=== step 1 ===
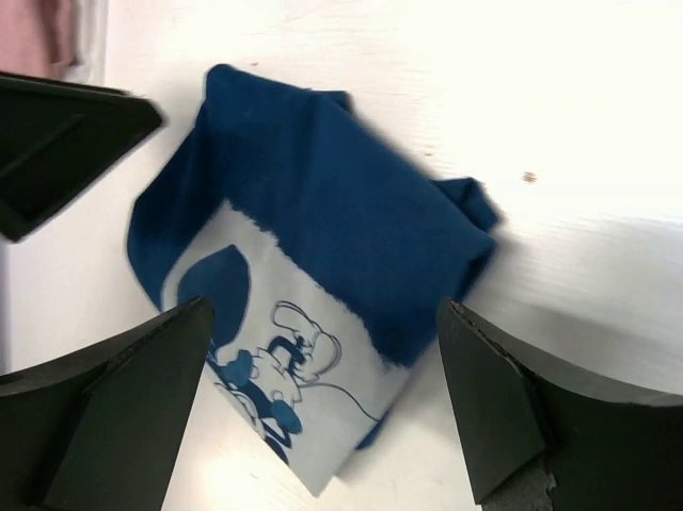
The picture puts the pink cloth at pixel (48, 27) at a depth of 383 mm.
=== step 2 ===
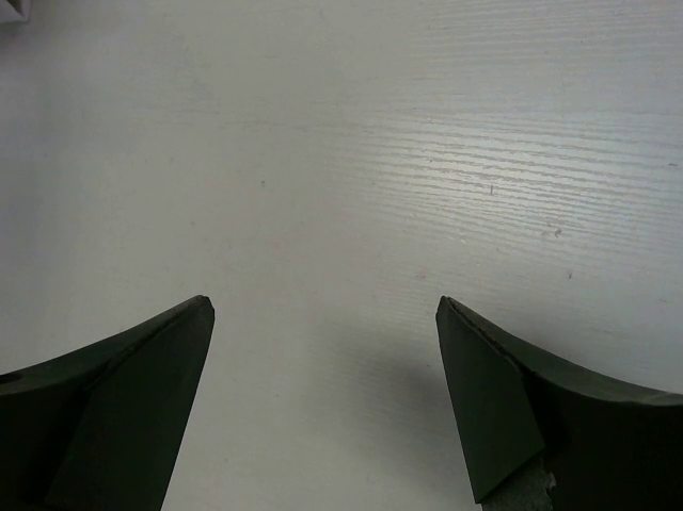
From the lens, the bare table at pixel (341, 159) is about 265 mm away.
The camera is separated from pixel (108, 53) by 358 mm.
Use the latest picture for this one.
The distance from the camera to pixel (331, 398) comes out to 272 mm.
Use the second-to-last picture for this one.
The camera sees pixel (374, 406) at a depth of 221 mm.
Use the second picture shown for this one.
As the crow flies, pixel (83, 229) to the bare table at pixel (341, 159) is 261 mm.
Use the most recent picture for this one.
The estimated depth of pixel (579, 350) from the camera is 212 mm.
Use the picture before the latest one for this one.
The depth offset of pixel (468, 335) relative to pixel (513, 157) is -90 mm.
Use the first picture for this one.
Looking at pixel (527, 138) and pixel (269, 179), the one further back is pixel (269, 179).
